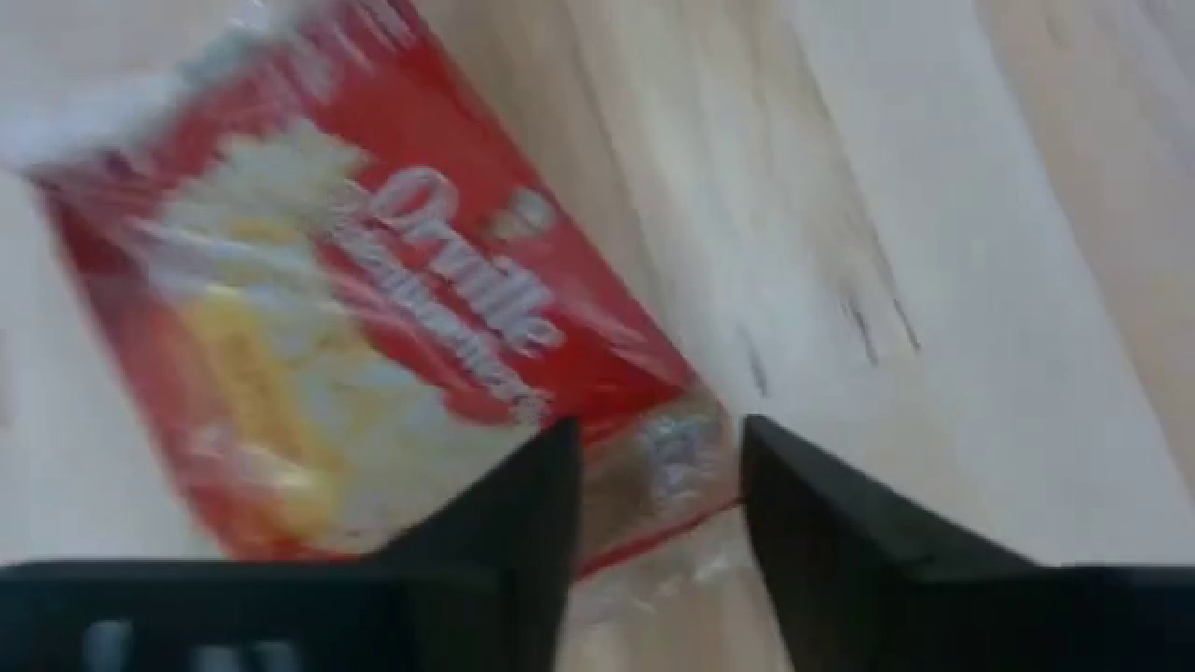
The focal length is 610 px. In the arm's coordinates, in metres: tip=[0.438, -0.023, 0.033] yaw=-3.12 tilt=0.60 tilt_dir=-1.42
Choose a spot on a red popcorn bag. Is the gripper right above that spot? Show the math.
Red popcorn bag: at (366, 310)
Spot straight below the gripper: (664, 450)
Error right in the picture ≈ -0.069 m
Error up in the picture ≈ 0.033 m
Picture right, in the arm's axes = (cos(yaw), sin(yaw)) = (cos(-3.12), sin(-3.12)) = (-1.000, -0.022)
Picture up, in the arm's axes = (-sin(yaw), cos(yaw)) = (0.022, -1.000)
Move = error right × picture right + error up × picture up = -0.069 × (-1.000, -0.022) + 0.033 × (0.022, -1.000) = (0.070, -0.031) m
New position = tip + move = (0.438, -0.023) + (0.070, -0.031) = (0.508, -0.054) m
Length of the move = √(0.070² + (-0.031)²) = 0.077 m
Lined up (within 0.02 m)? 0.077 ≥ 0.02, so no
